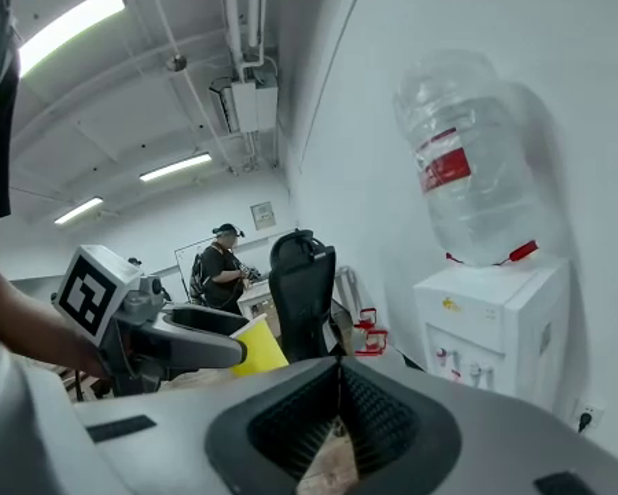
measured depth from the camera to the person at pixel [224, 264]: 85 inches
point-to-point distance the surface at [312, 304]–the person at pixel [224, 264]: 58 inches
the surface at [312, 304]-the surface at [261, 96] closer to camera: the surface at [312, 304]
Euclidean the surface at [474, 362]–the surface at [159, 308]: 22 inches
